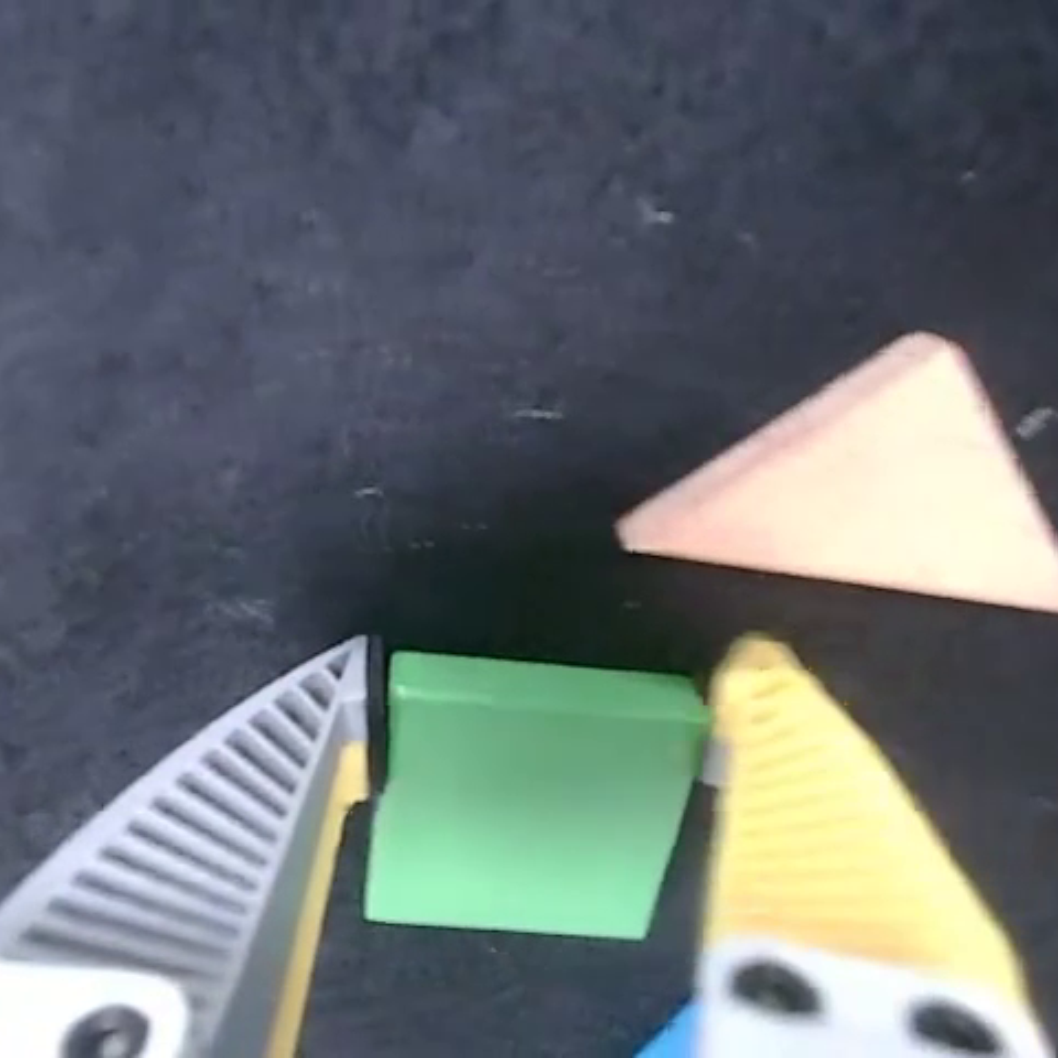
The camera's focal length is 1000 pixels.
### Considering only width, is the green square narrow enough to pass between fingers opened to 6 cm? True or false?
true

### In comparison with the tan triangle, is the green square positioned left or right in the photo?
left

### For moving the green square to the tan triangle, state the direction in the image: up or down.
up

